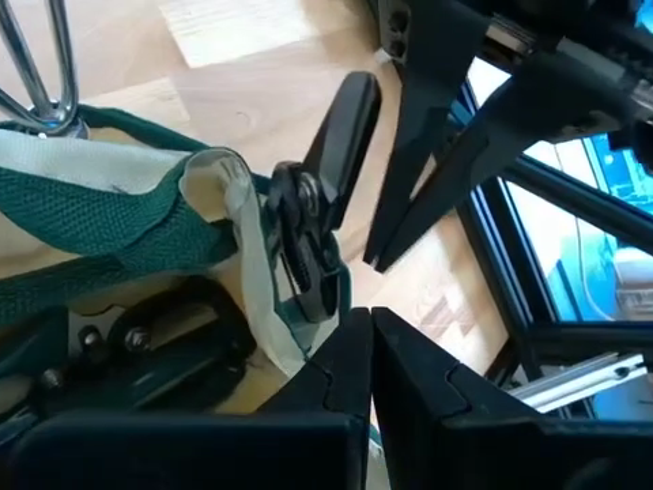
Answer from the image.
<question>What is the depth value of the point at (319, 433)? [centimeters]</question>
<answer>roughly 3.5 centimeters</answer>
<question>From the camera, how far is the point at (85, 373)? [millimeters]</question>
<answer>roughly 197 millimeters</answer>
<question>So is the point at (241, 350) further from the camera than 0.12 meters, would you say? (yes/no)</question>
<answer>yes</answer>
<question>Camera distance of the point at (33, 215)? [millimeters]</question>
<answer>roughly 116 millimeters</answer>
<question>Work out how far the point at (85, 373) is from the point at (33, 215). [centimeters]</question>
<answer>roughly 10.9 centimeters</answer>
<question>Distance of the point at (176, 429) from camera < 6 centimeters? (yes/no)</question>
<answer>yes</answer>
